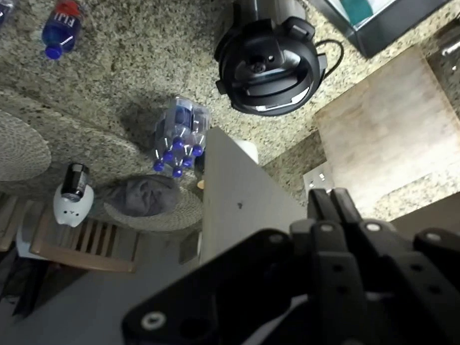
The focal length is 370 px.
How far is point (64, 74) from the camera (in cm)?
101.7
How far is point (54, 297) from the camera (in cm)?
262.0
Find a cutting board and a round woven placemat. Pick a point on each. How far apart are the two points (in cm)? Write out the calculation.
Cutting board: at (393, 133), depth ≈ 100.5 cm
Round woven placemat: at (7, 153), depth ≈ 110.3 cm
Gap in the image plane ≈ 112.9 cm
Depth gap = 110.3 - 100.5 = 9.8 cm
Total distance = √(gap in the image plane² + depth gap²) = √(112.9² + 9.8²) = 113.3 cm
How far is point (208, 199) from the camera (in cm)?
36.7
